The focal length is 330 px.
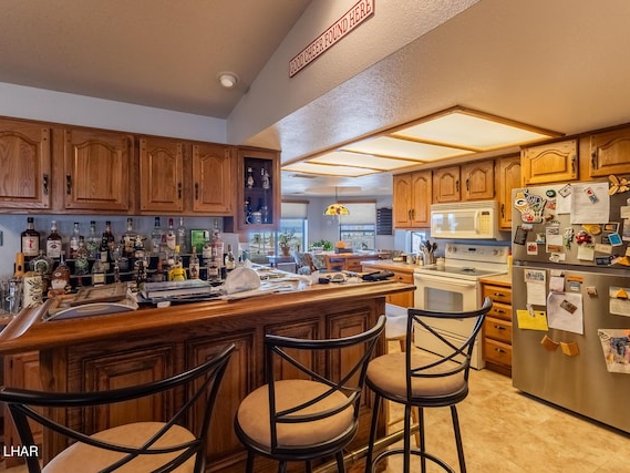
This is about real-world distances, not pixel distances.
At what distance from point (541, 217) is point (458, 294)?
116cm

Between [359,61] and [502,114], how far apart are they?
119cm

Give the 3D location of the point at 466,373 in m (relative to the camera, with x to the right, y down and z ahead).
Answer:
(0.69, 0.62, 1.51)

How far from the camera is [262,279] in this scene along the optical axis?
7.79 feet

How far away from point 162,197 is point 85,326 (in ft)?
5.20

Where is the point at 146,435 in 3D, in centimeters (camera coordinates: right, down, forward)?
(-54, 64, 106)

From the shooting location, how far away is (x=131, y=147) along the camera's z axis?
98.8 inches

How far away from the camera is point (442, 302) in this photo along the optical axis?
3.67 m

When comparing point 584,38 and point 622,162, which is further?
point 622,162

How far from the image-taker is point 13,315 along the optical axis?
2120 millimetres

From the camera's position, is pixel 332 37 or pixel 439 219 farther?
pixel 439 219

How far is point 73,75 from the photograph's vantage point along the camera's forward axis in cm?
229

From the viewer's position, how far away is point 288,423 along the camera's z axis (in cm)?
112

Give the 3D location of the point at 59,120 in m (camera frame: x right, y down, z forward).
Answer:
(-1.93, -0.88, 2.49)

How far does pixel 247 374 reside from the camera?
1.59m

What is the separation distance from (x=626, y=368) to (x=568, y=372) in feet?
1.19

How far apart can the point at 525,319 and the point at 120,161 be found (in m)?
3.46

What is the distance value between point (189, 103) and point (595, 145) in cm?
319

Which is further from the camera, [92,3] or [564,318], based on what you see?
[564,318]

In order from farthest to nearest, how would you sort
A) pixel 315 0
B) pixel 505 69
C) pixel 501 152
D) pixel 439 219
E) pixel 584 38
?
1. pixel 439 219
2. pixel 501 152
3. pixel 315 0
4. pixel 505 69
5. pixel 584 38

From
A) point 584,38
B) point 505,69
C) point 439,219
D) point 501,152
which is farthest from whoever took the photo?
point 439,219

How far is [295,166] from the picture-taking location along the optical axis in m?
3.95

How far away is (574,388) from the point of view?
2491 mm
